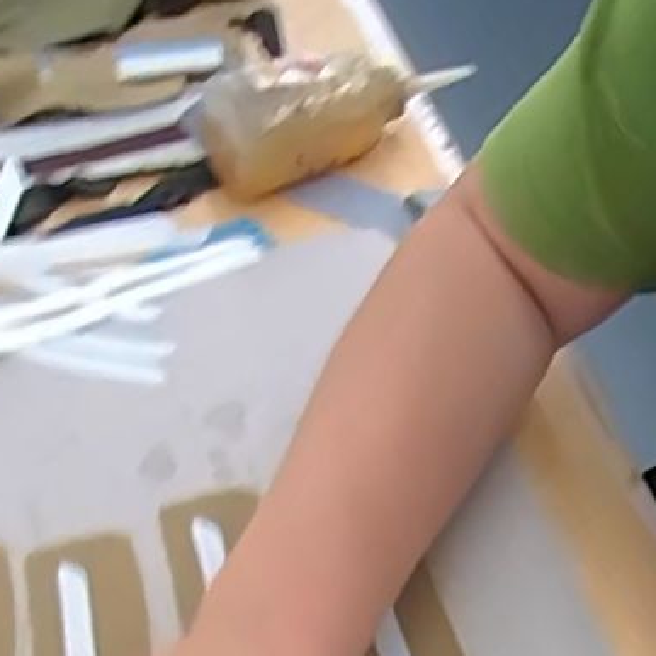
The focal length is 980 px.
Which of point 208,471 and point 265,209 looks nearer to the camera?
point 208,471

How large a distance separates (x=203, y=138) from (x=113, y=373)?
0.584 ft

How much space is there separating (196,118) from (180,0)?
19.7cm

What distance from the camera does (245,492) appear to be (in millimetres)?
395

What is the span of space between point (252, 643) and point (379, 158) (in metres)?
0.346

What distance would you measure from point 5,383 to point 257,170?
17.7 cm

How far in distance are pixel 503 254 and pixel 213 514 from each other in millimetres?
152

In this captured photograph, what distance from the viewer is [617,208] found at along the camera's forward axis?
31.2 centimetres

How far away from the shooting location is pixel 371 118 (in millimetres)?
551

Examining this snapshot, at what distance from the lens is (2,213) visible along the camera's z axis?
0.515 metres

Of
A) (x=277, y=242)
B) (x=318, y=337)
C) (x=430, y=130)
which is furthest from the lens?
(x=430, y=130)

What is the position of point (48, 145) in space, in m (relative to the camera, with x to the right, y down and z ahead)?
(-0.161, -0.105, 0.570)

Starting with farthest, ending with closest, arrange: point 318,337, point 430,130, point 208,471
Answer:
point 430,130, point 318,337, point 208,471

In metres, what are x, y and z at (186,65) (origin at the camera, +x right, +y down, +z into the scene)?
(-0.088, -0.163, 0.614)

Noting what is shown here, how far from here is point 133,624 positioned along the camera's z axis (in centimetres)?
37.4

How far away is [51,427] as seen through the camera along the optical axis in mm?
425

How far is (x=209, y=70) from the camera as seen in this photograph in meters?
0.614

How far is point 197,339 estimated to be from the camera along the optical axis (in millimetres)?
463

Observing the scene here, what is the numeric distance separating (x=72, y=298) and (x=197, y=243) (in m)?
0.072

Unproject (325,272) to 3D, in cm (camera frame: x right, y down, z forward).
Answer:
(-0.1, -2.7, 48.7)

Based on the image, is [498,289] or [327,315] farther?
[327,315]

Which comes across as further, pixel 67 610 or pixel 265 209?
pixel 265 209

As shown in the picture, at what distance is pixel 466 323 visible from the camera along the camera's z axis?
13.18 inches
